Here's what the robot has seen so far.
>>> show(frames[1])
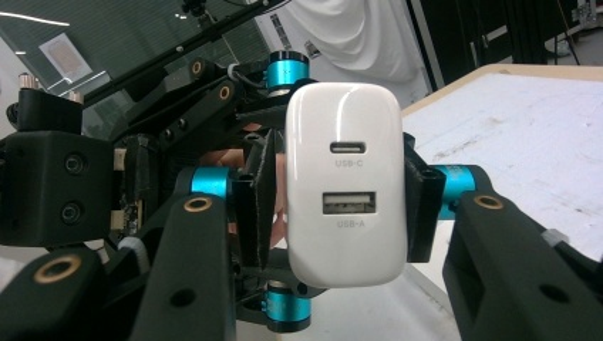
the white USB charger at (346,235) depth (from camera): 3 inches
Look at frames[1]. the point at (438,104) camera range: 23 inches
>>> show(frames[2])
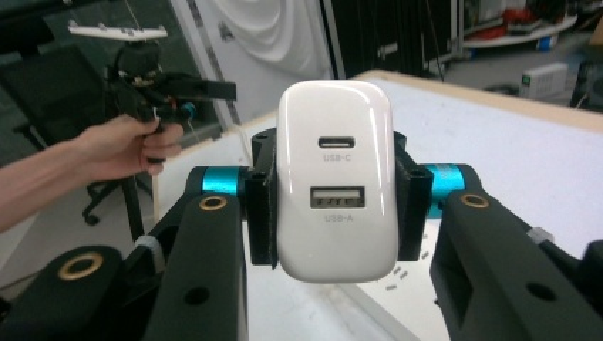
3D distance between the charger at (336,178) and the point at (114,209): 85 inches
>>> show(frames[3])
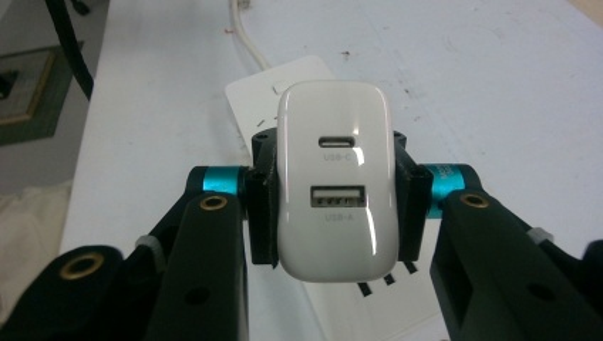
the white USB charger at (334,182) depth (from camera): 4 inches
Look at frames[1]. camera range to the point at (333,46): 67 inches
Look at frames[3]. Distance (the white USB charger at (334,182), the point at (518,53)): 12 inches
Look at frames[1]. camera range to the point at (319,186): 3 inches
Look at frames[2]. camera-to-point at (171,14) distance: 67 inches
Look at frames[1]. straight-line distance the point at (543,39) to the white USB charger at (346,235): 63 inches
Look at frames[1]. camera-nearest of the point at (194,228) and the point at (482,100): the point at (194,228)
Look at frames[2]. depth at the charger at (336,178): 3 inches
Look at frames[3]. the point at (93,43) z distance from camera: 58 inches
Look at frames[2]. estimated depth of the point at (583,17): 92 inches
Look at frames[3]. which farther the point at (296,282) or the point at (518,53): the point at (518,53)
